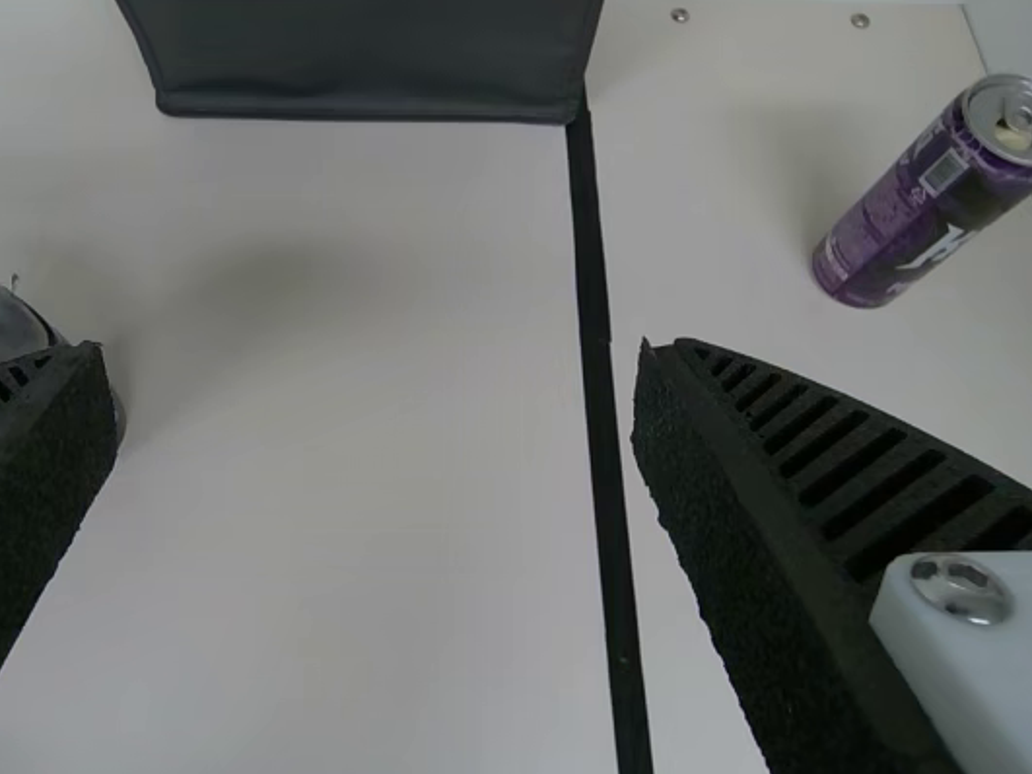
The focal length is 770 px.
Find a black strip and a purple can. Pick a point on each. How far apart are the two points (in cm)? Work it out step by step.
Black strip: pixel (632, 738), depth ≈ 37.9 cm
Purple can: pixel (982, 158), depth ≈ 35.3 cm
Gap in the image plane ≈ 32.5 cm
Depth gap = 37.9 - 35.3 = 2.6 cm
Total distance = √(gap in the image plane² + depth gap²) = √(32.5² + 2.6²) = 32.6 cm
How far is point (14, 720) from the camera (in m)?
0.38
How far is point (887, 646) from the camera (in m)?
0.06
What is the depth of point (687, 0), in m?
0.60
